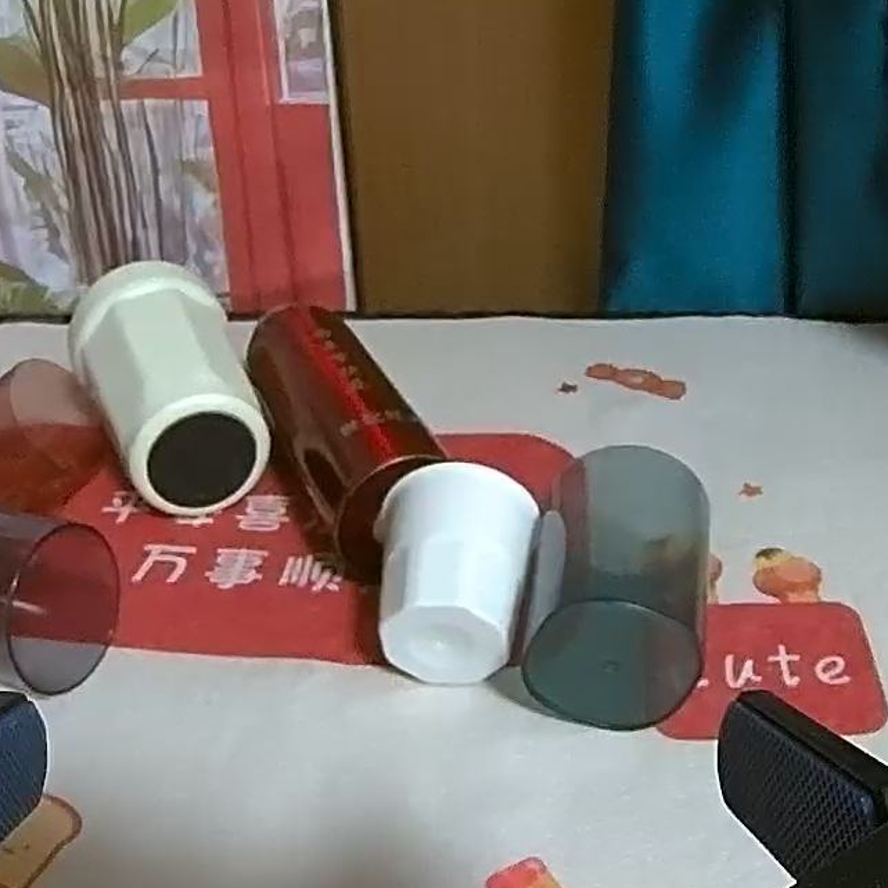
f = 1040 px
**Question:** Along the camera's axes, how far is it from the red bottle at (x=342, y=421) to the white paper cup at (x=457, y=528) in each of left/right, up/down and forward/back? Measure in millimeters.
**Answer:** 46 mm right, 42 mm down and 71 mm back

**Question:** Is the white paper cup at (x=457, y=528) narrow enough to fit in a gripper that opens to 20 mm? Yes or no?
**Answer:** no

